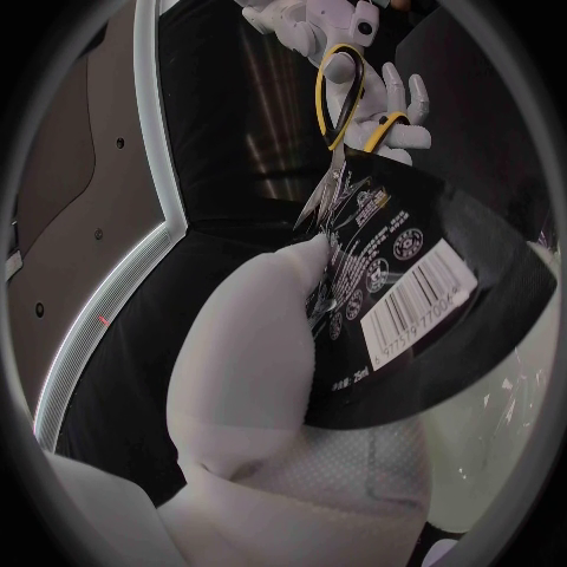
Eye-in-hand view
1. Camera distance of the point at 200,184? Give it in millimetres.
Roughly 1153 mm.
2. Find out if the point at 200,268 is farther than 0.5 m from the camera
Yes.
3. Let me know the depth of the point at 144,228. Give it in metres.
1.01 m or so.
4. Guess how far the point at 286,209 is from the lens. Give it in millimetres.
Close to 1121 mm.
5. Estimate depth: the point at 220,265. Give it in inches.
It's 42 in away.
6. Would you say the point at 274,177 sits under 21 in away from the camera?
No.
